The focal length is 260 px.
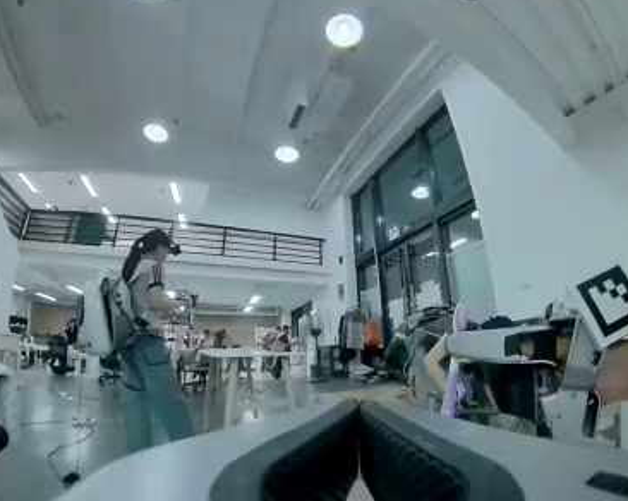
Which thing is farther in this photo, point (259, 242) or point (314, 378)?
point (259, 242)

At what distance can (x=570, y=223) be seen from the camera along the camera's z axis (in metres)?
1.717

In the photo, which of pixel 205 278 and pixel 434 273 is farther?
pixel 205 278

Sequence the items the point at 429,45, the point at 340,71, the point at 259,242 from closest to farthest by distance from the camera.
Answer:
the point at 429,45 < the point at 340,71 < the point at 259,242

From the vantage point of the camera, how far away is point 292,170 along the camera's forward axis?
6.722 metres

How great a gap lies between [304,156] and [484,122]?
4380mm

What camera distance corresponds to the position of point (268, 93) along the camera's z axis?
5077 millimetres

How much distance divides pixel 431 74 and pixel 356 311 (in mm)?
4553

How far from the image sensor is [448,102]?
3349 millimetres

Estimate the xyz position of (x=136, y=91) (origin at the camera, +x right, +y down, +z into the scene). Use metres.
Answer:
(-3.775, -3.362, 4.623)

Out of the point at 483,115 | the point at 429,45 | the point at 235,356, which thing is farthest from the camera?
the point at 429,45

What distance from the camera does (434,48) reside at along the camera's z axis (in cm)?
328.4

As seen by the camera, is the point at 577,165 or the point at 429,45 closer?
the point at 577,165

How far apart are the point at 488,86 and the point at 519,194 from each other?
1.644 m

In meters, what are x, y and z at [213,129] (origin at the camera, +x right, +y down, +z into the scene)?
(-2.447, -2.925, 5.953)

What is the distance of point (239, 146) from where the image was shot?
21.253 feet

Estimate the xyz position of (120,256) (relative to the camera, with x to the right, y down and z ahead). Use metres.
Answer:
(-4.177, 0.049, 5.060)

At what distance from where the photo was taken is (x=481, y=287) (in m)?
2.901

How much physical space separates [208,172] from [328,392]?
5885 mm

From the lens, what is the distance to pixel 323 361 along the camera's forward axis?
223.56 inches

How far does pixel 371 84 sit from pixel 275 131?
8.034 ft

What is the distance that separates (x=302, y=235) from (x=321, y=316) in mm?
2147

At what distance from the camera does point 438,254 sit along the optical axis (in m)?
3.620
